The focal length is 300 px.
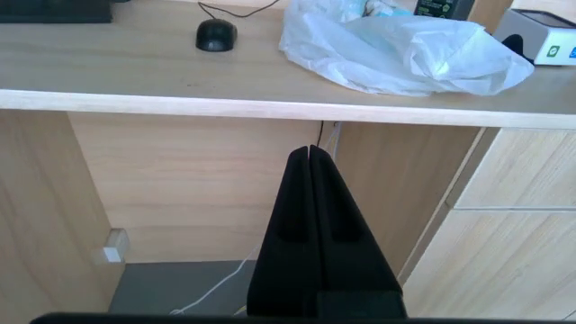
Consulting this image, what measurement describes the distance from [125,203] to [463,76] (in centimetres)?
97.9

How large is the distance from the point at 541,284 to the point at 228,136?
0.784m

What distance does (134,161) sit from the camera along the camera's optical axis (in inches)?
33.71

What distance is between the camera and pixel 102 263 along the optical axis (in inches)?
37.53

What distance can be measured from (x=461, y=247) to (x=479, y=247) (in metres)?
0.034

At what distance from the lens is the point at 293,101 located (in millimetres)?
300

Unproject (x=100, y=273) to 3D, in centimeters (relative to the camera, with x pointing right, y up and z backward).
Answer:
(-57.5, -33.0, -94.3)

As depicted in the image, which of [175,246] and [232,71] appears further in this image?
[175,246]

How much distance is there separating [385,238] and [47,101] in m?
0.569

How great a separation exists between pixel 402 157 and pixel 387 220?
136 mm

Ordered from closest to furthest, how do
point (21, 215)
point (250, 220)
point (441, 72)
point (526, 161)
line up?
point (441, 72), point (526, 161), point (21, 215), point (250, 220)

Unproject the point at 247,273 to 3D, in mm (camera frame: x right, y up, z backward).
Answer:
(-123, -396, -1125)

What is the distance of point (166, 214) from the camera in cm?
100.0

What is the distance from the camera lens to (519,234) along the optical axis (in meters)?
0.460

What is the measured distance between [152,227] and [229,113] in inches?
34.12

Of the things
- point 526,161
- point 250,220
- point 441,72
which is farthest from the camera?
point 250,220

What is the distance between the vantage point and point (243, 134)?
833 millimetres

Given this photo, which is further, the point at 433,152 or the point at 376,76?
the point at 433,152

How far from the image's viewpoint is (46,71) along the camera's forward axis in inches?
12.66

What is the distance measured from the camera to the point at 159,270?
3.612 ft

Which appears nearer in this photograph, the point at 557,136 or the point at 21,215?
the point at 557,136

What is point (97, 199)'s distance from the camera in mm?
909

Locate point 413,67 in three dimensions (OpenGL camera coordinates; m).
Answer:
(0.141, 0.108, -0.304)
